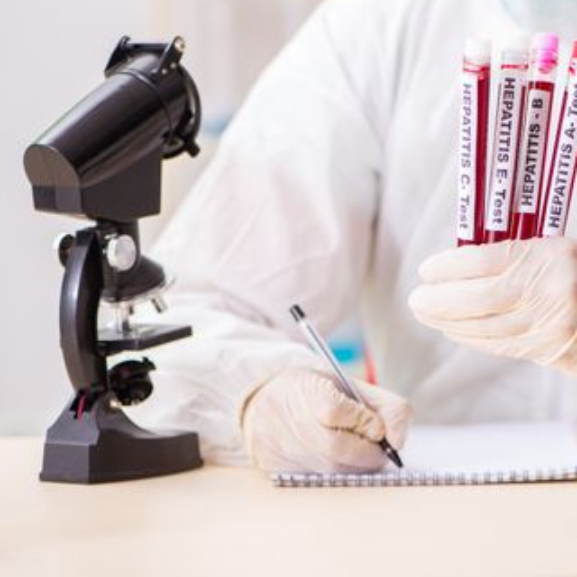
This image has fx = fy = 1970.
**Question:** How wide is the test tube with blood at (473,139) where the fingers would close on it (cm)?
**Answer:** about 1.5 cm

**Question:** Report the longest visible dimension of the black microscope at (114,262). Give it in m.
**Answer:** about 0.278 m

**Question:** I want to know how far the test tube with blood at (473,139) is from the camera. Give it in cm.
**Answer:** about 110.9 cm

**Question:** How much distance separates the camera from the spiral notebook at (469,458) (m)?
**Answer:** about 1.282 m

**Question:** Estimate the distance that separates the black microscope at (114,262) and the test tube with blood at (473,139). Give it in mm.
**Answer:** about 255 mm

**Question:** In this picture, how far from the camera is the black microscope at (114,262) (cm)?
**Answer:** about 122.0 cm

